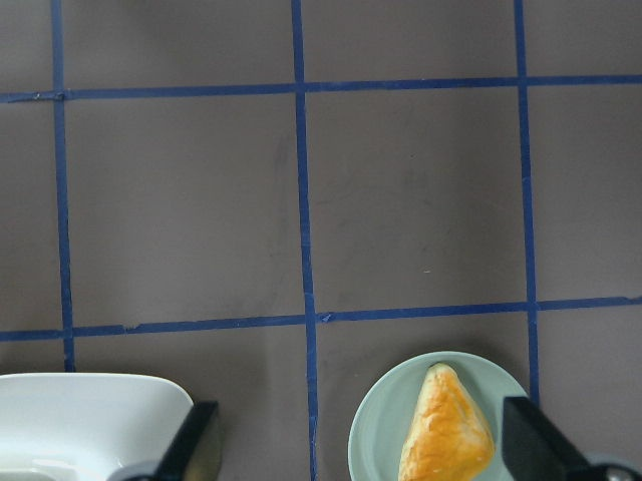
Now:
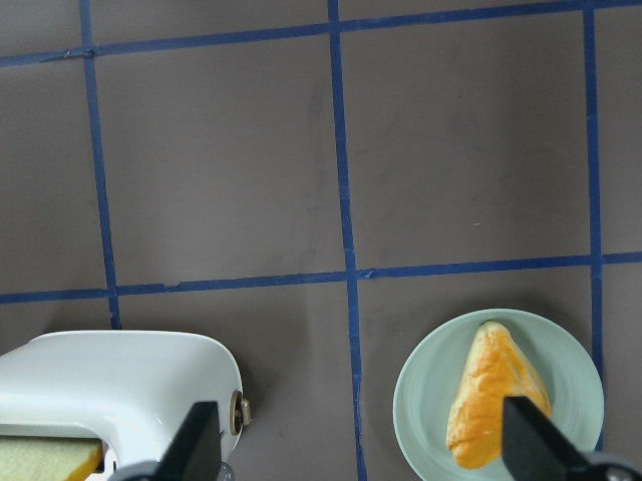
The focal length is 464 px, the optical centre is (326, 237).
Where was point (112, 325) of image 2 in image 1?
[66, 367]
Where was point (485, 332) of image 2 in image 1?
[434, 373]
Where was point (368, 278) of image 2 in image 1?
[326, 321]
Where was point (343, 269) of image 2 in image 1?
[302, 312]
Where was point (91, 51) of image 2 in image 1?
[62, 95]
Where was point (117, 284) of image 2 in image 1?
[74, 325]
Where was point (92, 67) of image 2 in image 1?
[62, 110]
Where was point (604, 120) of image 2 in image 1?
[537, 182]
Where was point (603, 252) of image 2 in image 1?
[538, 299]
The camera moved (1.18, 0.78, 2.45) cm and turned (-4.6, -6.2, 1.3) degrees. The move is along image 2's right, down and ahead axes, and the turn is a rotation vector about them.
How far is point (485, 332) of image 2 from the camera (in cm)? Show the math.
In image 1: (434, 373)
Lens distortion: small
With the camera's turn undone = (434, 373) rotated by (4.6, 6.2, -1.3) degrees = (488, 334)
Disparity in x = 488 - 485 = 3 px, too small to triangulate
Depth by eye ≈ 43.6 cm
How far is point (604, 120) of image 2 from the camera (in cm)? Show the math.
In image 1: (537, 182)
Lens distortion: small
With the camera's turn undone = (537, 182) rotated by (4.6, 6.2, -1.3) degrees = (603, 134)
Disparity in y = 134 - 120 = 14 px
Pixels from centre = 134 - 237 = -103 px
Depth = (focal length · move down - pixels from centre · move ahead) / disparity = (464 · 0.78 - (-103) · 2.45) / 14 = (361.92 - (-252.35)) / 14 = 614.27 / 14 = 43.9 cm
